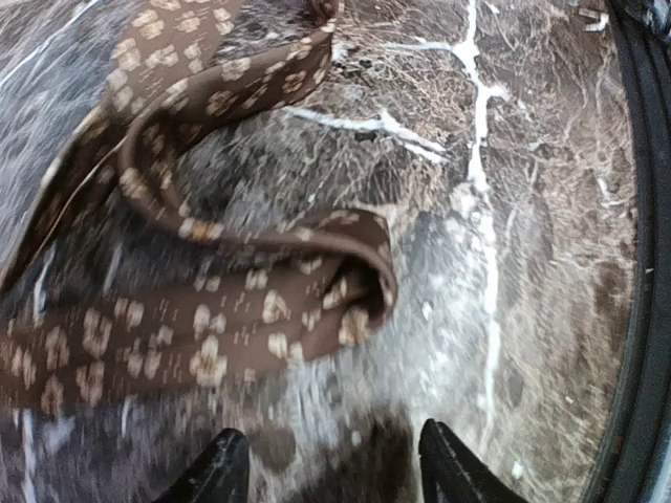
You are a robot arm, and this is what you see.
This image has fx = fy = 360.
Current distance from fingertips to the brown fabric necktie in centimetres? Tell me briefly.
The distance separating the brown fabric necktie from the fingertips is 4 centimetres.
